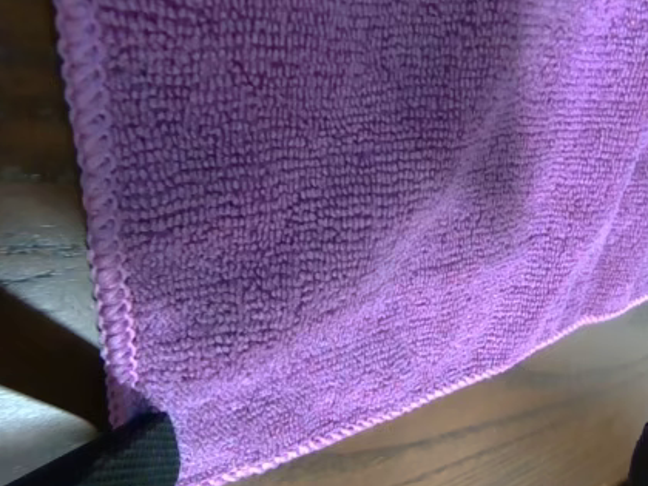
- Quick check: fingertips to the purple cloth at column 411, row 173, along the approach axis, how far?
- 2.2 centimeters
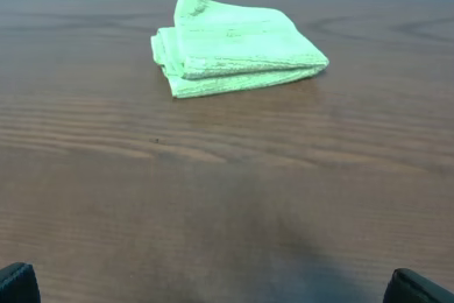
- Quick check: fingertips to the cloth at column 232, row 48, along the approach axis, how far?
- 31.2 centimeters
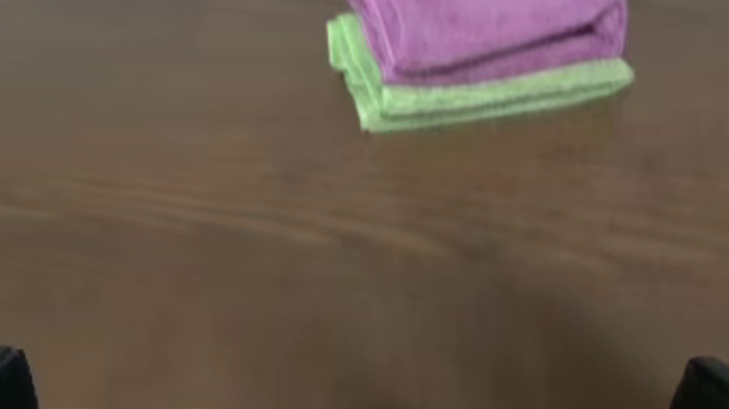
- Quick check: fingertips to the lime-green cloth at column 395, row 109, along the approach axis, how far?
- 28.5 centimeters
